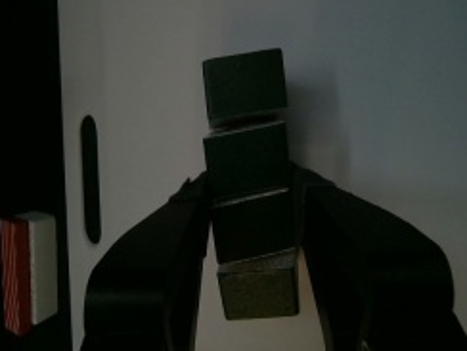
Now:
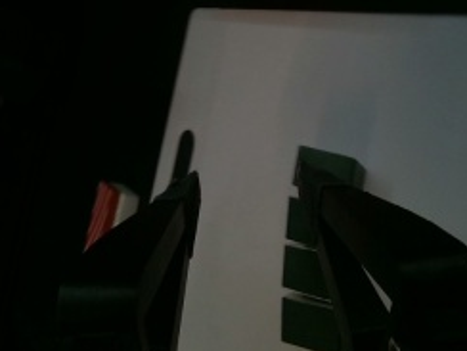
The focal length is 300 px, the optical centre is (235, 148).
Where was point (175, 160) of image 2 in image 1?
[80, 157]
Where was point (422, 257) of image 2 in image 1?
on the gripper
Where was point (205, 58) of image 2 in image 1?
[84, 24]
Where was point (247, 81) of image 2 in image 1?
[135, 30]
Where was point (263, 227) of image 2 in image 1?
hidden
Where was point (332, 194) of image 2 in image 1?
on the gripper
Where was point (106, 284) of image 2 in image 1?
on the gripper
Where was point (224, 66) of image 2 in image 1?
[107, 23]
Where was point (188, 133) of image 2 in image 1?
[87, 119]
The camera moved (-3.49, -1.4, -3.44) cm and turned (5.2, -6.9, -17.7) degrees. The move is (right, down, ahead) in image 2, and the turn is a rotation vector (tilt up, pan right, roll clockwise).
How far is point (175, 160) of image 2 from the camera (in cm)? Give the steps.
In image 1: (80, 157)
Lens distortion: small
With the camera's turn undone = (80, 157) rotated by (-5.2, 6.9, 17.7) degrees = (123, 143)
Shift in x = 123 - 175 = -52 px
Pixels from centre = 123 - 235 = -112 px
Depth = (focal length * move right - pixels from centre * move ahead) / shift = (300 * (-3.49) - (-112) * (-3.44)) / (-52) = (-1047 - 385.28) / (-52) = -1432.28 / (-52) = 27.5 cm
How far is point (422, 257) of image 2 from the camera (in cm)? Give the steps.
In image 1: it moves with the camera, so can't triangulate
Depth ~ 7.3 cm
